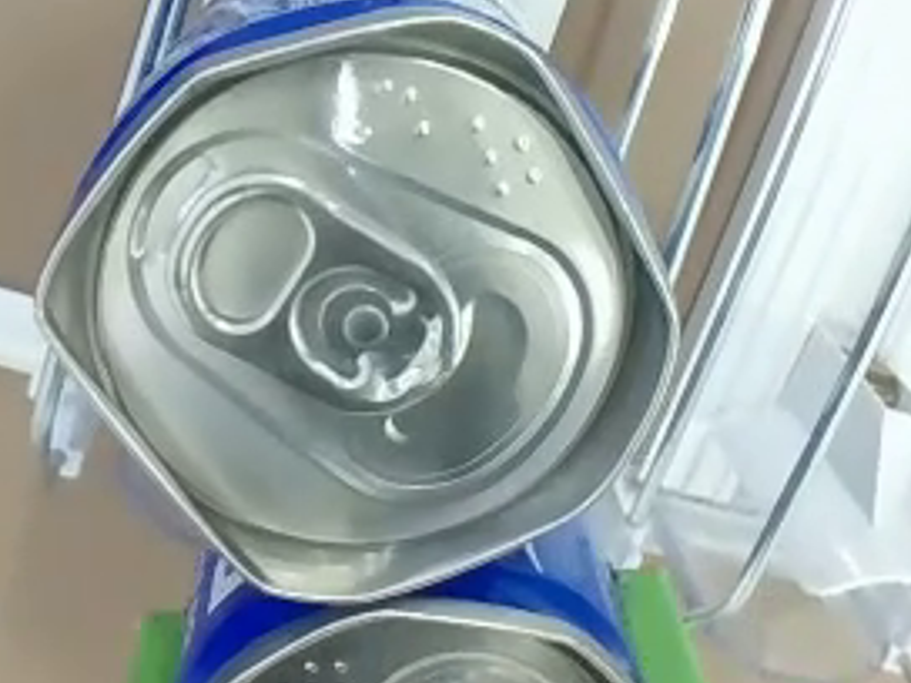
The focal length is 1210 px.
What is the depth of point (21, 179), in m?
0.238
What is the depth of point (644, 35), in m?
0.230
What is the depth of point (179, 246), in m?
0.097
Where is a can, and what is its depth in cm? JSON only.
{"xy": [349, 289], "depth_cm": 9.9}
